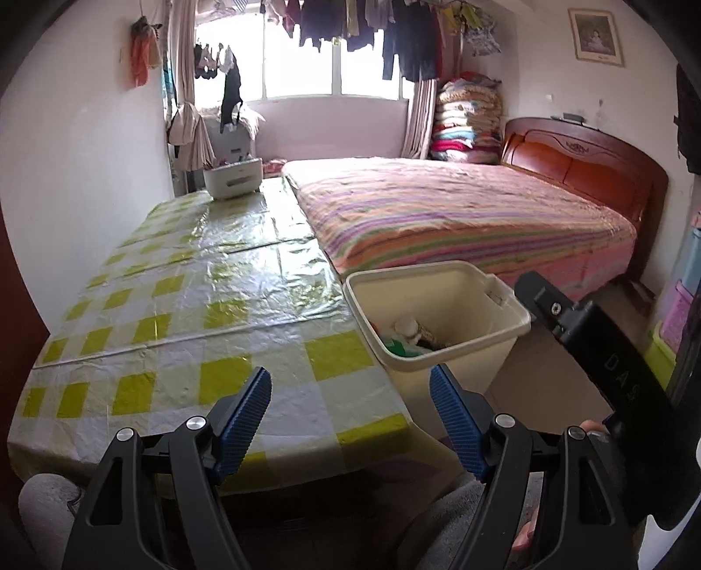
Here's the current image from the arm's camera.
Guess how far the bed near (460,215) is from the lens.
Maybe 61 cm.
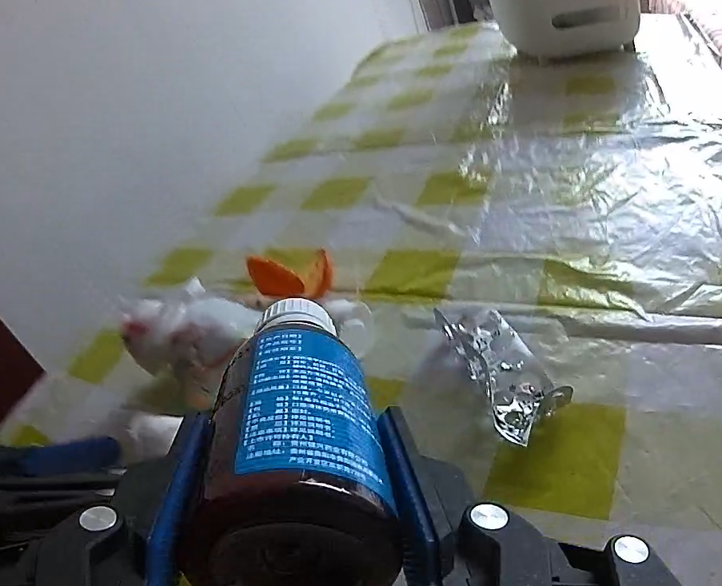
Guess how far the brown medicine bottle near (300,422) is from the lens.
Maybe 9 cm.
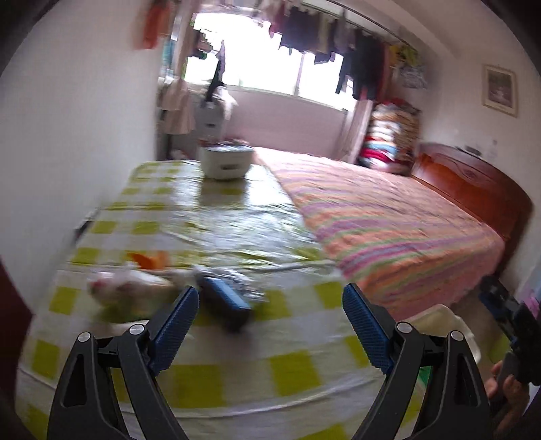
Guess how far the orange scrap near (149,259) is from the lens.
Maybe 28 cm.
